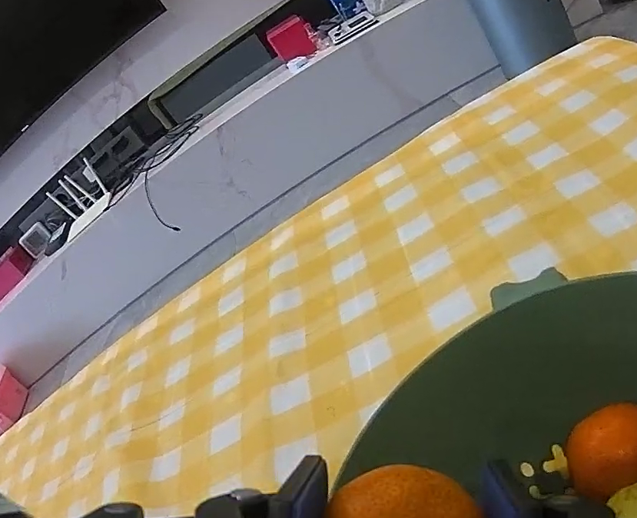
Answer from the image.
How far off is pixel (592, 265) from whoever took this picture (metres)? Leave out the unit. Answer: 0.320
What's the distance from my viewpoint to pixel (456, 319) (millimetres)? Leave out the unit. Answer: 355
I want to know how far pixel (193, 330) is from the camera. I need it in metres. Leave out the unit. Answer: 0.557
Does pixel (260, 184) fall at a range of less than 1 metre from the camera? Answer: no
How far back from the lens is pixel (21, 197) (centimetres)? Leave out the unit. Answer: 195.5
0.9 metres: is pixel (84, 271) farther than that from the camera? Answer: yes
